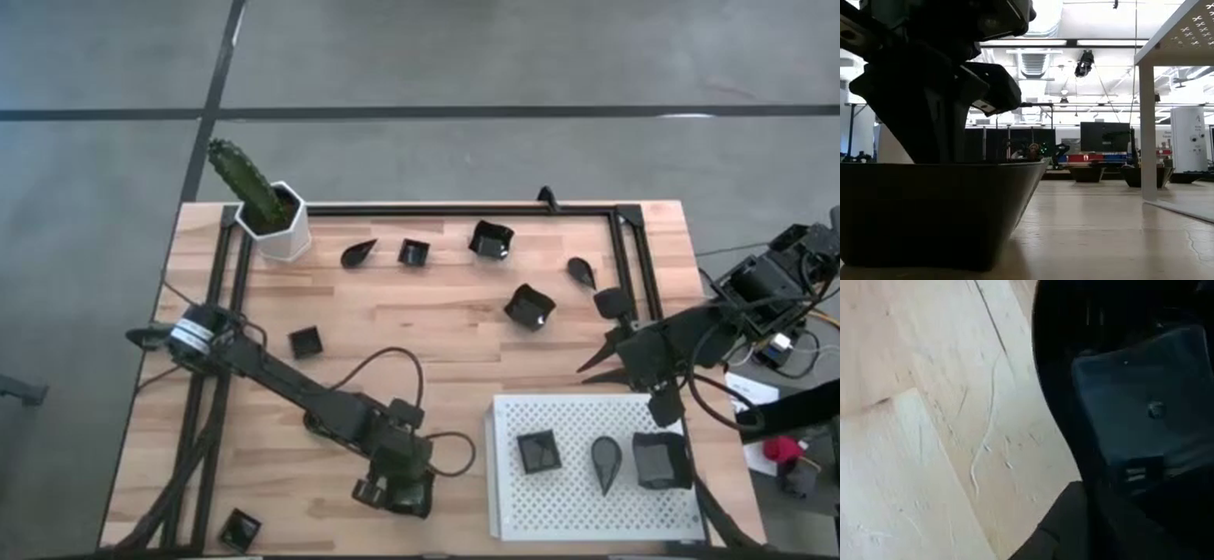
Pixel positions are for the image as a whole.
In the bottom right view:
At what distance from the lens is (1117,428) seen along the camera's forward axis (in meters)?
0.126

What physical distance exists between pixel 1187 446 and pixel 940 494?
0.091 m

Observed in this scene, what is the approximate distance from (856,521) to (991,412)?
62mm

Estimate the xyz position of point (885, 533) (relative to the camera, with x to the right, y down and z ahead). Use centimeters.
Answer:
(-5.0, 4.1, 13.1)

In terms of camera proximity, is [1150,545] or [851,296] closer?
[1150,545]

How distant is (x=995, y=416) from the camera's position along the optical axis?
13.2cm

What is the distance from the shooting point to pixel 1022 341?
0.438ft

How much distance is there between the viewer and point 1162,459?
12.4 cm

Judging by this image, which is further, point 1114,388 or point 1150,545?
point 1114,388

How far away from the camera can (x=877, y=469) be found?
0.132m

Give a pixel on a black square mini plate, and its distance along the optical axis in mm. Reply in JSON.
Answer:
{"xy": [1202, 380], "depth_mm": 127}

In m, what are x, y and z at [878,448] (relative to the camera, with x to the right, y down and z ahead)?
(-0.052, 0.010, 0.132)

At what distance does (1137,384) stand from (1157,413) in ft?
0.042

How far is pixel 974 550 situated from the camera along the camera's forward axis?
0.130 meters

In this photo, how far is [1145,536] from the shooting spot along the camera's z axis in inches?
2.73

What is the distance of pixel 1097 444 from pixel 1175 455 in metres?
0.029

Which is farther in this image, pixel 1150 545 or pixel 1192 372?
pixel 1192 372

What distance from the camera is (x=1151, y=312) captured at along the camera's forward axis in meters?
0.124
